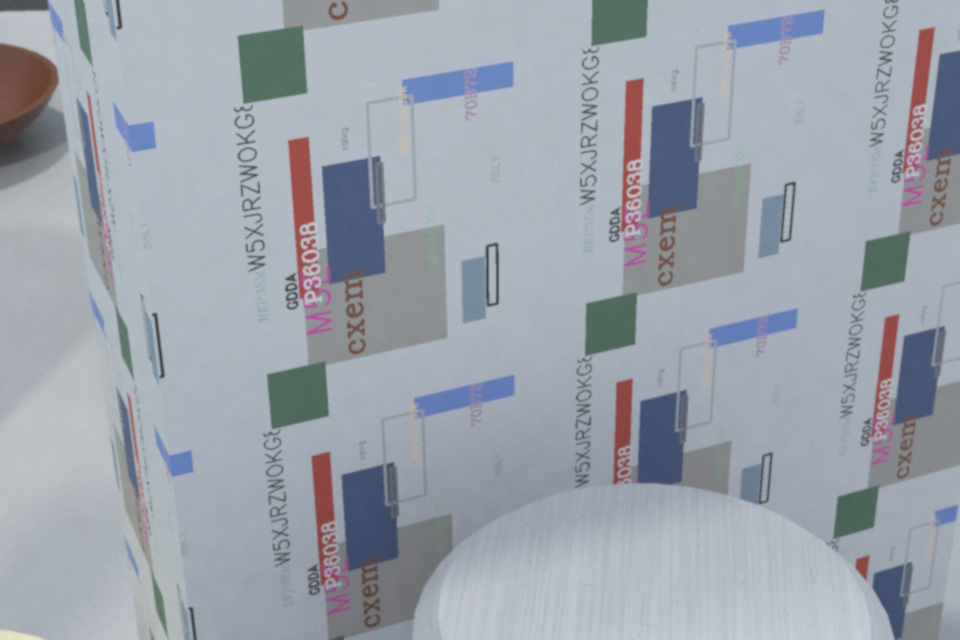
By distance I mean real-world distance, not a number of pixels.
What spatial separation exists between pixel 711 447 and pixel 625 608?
0.268 ft

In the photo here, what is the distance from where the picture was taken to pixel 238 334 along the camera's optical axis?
11.10 inches

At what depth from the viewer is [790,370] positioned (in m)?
0.336

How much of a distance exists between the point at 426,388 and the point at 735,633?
0.076m

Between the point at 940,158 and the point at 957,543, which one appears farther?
the point at 957,543

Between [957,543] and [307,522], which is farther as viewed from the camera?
[957,543]

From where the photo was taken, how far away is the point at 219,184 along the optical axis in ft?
0.880

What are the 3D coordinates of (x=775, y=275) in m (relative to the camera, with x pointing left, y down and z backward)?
(-0.056, -0.008, -0.323)

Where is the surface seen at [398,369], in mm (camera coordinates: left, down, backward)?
(14, 9, -298)

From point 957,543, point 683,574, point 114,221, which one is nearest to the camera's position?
point 683,574

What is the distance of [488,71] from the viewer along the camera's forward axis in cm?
27.8

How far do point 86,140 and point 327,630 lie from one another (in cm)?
10.0

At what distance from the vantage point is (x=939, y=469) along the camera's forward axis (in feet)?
1.202

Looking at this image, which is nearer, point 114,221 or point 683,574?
point 683,574

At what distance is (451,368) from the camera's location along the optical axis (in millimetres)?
302

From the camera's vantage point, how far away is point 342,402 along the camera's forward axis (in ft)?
0.972

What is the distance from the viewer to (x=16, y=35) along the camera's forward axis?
31.96 inches

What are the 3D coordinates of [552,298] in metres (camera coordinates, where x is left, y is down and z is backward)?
(-0.013, -0.004, -0.304)

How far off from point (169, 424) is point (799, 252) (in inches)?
4.83

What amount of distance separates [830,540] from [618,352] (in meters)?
0.079

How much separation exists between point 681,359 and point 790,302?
2.5 cm

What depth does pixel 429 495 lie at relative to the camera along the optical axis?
12.34 inches

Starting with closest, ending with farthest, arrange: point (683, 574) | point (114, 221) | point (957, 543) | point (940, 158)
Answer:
point (683, 574)
point (114, 221)
point (940, 158)
point (957, 543)
